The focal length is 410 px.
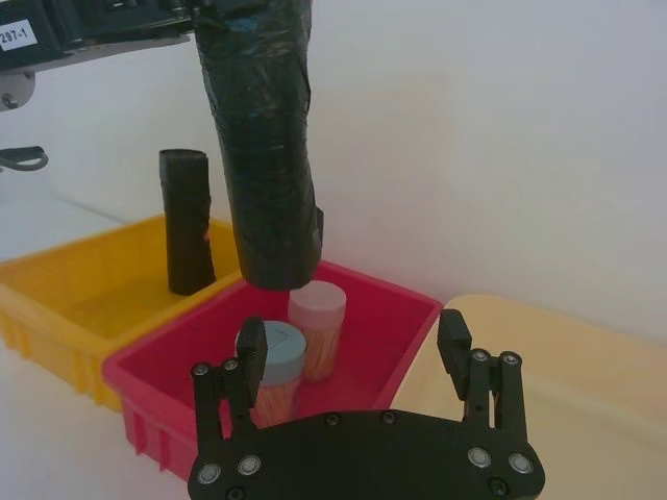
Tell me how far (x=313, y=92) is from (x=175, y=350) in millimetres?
294

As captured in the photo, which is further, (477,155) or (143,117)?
(143,117)

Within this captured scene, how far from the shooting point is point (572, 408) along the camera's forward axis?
1.253 ft

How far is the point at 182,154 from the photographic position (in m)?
0.415

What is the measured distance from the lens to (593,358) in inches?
14.86

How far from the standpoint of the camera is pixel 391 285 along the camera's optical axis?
1.362 ft

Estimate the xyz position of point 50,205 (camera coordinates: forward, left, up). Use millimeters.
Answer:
(673, 473, 74)

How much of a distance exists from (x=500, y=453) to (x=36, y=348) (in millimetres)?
378

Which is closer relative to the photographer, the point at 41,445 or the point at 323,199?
the point at 41,445

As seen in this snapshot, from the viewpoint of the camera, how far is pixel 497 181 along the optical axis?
38.5 centimetres

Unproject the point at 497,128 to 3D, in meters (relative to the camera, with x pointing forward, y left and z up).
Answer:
(0.367, -0.146, 0.110)

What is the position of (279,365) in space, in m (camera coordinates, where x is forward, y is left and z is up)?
(0.271, 0.037, -0.076)

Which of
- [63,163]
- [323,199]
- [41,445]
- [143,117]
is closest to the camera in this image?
[41,445]

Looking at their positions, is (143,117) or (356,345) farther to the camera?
(143,117)

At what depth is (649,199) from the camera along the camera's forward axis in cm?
33.1

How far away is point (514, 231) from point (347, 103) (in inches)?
8.35

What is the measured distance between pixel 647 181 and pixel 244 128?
32.7cm

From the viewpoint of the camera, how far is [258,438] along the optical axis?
4.45 inches

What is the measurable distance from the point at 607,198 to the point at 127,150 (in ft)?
1.969

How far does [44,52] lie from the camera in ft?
0.616

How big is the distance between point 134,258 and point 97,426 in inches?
8.84

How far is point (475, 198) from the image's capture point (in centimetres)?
40.1

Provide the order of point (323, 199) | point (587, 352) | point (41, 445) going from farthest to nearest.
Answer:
point (323, 199)
point (587, 352)
point (41, 445)
